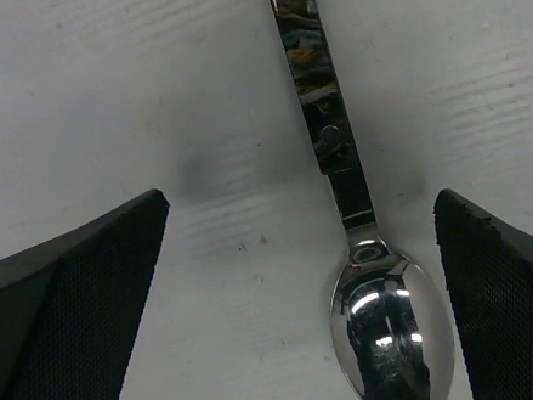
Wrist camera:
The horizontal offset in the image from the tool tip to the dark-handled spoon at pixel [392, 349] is 0.03m to the right.
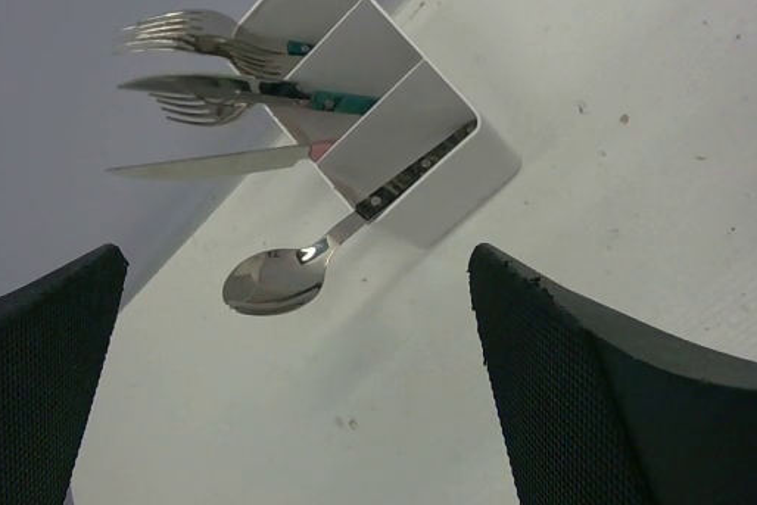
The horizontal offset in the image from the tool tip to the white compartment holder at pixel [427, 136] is 0.08m to the right.
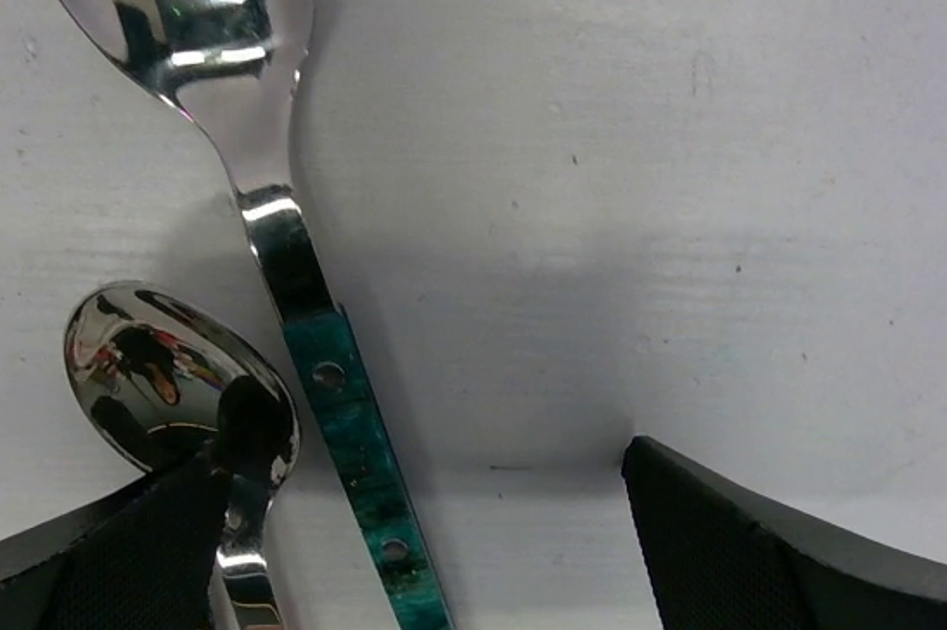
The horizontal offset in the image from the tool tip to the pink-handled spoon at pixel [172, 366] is 0.05m to the left.
